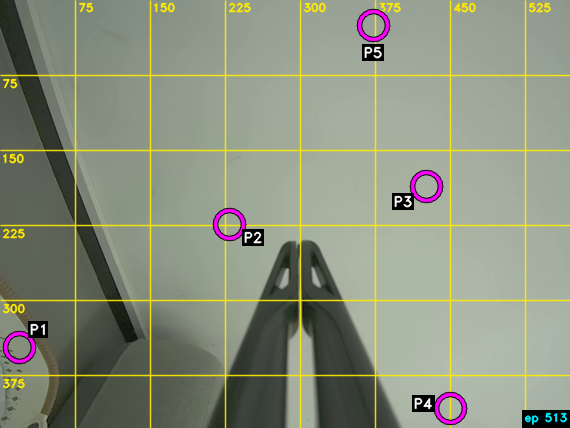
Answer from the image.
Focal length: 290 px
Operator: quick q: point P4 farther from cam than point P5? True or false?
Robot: true
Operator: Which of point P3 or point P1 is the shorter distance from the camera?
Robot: point P1
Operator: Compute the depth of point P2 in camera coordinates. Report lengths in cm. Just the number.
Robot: 63.7
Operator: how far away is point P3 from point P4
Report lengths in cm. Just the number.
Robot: 85.2
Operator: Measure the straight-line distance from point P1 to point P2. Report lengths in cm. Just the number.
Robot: 38.9
